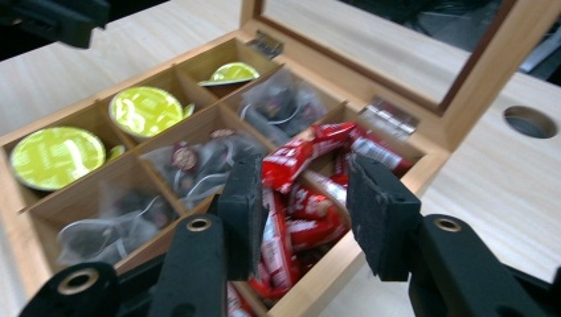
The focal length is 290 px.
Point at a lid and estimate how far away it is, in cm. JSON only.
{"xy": [144, 108], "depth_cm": 23.2}
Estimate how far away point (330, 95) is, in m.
0.22
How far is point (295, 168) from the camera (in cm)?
16.2
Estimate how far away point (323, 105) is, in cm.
22.9
